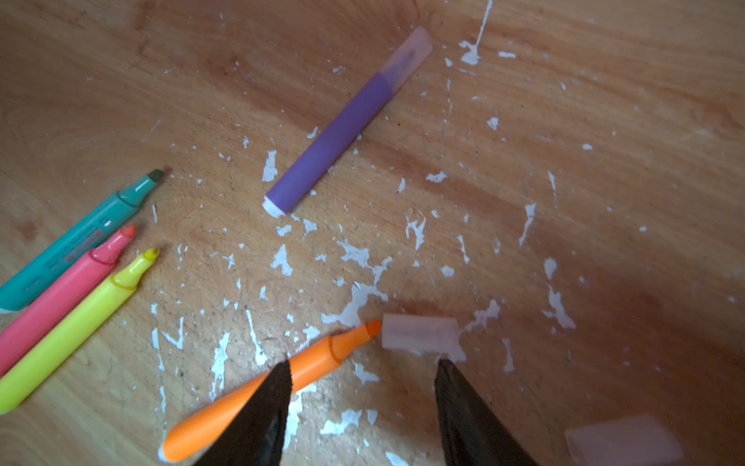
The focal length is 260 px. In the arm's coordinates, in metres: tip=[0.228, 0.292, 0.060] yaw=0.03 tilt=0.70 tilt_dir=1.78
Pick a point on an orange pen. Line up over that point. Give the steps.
Orange pen: at (198, 431)
Where the gripper would land: (373, 347)
Error right in the image: about -0.085 m
Error up in the image: about -0.034 m
Image right, in the arm's axes = (cos(yaw), sin(yaw)) = (cos(0.03), sin(0.03)) = (1.000, 0.030)
Image up, in the arm's axes = (-sin(yaw), cos(yaw)) = (-0.030, 1.000)
Move = error right * image right + error up * image up = -0.085 * (1.000, 0.030) + (-0.034) * (-0.030, 1.000) = (-0.084, -0.037) m
Target = tip + move = (0.228, 0.292) + (-0.084, -0.037) = (0.144, 0.255) m
Length of the move = sqrt((-0.084)^2 + (-0.037)^2) = 0.092 m
Lined up before the move (within 0.02 m)? 0.092 >= 0.02, so no
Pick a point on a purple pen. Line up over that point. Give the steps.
Purple pen: at (373, 96)
Where the gripper would land: (373, 347)
Error right in the image: about 0.003 m
Error up in the image: about 0.130 m
Image right, in the arm's axes = (cos(yaw), sin(yaw)) = (cos(0.03), sin(0.03)) = (1.000, 0.030)
Image up, in the arm's axes = (-sin(yaw), cos(yaw)) = (-0.030, 1.000)
Move = error right * image right + error up * image up = 0.003 * (1.000, 0.030) + 0.130 * (-0.030, 1.000) = (-0.001, 0.130) m
Target = tip + move = (0.228, 0.292) + (-0.001, 0.130) = (0.227, 0.422) m
Length of the move = sqrt((-0.001)^2 + 0.130^2) = 0.130 m
Lined up before the move (within 0.02 m)? 0.130 >= 0.02, so no
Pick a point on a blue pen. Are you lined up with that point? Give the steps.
Blue pen: at (94, 230)
Where the gripper would land: (373, 347)
Error right in the image: about -0.168 m
Error up in the image: about 0.062 m
Image right, in the arm's axes = (cos(yaw), sin(yaw)) = (cos(0.03), sin(0.03)) = (1.000, 0.030)
Image up, in the arm's axes = (-sin(yaw), cos(yaw)) = (-0.030, 1.000)
Move = error right * image right + error up * image up = -0.168 * (1.000, 0.030) + 0.062 * (-0.030, 1.000) = (-0.170, 0.057) m
Target = tip + move = (0.228, 0.292) + (-0.170, 0.057) = (0.058, 0.349) m
Length of the move = sqrt((-0.170)^2 + 0.057^2) = 0.179 m
Lined up (within 0.02 m)? 0.179 >= 0.02, so no
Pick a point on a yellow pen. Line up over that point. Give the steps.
Yellow pen: at (107, 293)
Where the gripper would land: (373, 347)
Error right in the image: about -0.150 m
Error up in the image: about 0.027 m
Image right, in the arm's axes = (cos(yaw), sin(yaw)) = (cos(0.03), sin(0.03)) = (1.000, 0.030)
Image up, in the arm's axes = (-sin(yaw), cos(yaw)) = (-0.030, 1.000)
Move = error right * image right + error up * image up = -0.150 * (1.000, 0.030) + 0.027 * (-0.030, 1.000) = (-0.151, 0.022) m
Target = tip + move = (0.228, 0.292) + (-0.151, 0.022) = (0.077, 0.314) m
Length of the move = sqrt((-0.151)^2 + 0.022^2) = 0.153 m
Lined up before the move (within 0.02 m)? 0.153 >= 0.02, so no
